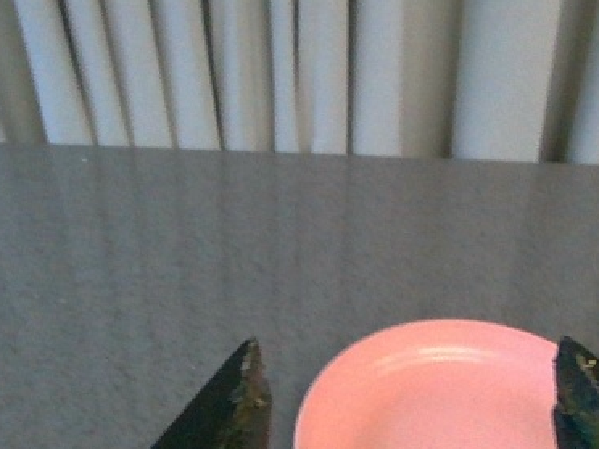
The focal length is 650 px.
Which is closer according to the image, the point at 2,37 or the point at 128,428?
the point at 128,428

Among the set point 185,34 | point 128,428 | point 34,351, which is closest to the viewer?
point 128,428

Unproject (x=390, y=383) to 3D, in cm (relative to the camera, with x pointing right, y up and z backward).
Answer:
(5.8, -10.0, -40.4)

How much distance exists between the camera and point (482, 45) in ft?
2.106

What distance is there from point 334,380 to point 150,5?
449mm

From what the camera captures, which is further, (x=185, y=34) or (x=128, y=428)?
(x=185, y=34)

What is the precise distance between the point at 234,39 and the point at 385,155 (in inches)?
8.14

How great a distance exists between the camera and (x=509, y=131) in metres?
0.678

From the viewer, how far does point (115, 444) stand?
1.273 feet

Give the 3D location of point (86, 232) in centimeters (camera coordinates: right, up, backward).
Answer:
(-19.5, -0.7, -60.3)

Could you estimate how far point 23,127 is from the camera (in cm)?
78.0

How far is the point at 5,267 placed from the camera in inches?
21.83

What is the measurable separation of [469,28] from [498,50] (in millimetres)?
38

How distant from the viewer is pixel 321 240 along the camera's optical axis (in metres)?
0.588

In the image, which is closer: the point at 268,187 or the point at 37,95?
the point at 268,187

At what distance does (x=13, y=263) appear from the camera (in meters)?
0.562

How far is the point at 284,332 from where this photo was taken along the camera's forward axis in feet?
1.564

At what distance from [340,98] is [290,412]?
1.242 feet

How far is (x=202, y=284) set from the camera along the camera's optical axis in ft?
1.747

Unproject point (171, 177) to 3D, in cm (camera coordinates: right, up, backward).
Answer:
(-13.6, 5.0, -70.0)

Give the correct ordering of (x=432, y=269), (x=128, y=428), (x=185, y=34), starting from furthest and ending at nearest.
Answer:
(x=185, y=34)
(x=432, y=269)
(x=128, y=428)

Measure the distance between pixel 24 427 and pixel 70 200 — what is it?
302 mm

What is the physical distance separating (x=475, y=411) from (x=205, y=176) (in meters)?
0.410
